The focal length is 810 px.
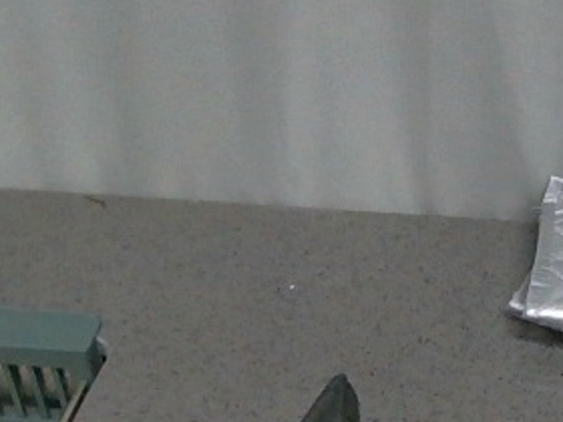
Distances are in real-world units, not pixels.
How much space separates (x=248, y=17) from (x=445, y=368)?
0.291m

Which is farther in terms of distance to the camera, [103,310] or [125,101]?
[125,101]

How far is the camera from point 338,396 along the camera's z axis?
0.295ft

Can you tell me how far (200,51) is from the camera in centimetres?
62.0

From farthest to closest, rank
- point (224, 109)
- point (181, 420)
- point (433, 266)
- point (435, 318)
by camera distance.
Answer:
point (224, 109), point (433, 266), point (435, 318), point (181, 420)

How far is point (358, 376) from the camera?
49.1cm

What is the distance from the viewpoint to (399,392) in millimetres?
477

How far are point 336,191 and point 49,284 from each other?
22.9cm

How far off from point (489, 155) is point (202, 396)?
28.9cm

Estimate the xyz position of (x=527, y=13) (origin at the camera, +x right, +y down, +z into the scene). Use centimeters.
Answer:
(17.3, -13.9, 55.3)

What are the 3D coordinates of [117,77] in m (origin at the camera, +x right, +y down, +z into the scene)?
(-0.125, -0.103, 0.645)

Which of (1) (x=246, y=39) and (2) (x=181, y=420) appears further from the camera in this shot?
(1) (x=246, y=39)

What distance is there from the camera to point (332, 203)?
66.3 centimetres

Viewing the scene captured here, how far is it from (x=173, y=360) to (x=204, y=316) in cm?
4.5

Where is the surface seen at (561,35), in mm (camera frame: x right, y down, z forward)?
(200, -126, 560)

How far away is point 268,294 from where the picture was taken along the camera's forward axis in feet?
1.864

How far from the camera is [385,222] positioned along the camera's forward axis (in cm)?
64.1

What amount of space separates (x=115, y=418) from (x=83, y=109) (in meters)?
0.282

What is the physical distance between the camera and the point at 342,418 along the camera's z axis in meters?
0.085

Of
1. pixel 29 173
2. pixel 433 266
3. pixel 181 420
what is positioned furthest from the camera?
pixel 29 173

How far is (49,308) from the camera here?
57.1cm

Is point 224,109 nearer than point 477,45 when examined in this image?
No

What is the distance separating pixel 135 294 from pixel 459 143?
0.870 ft
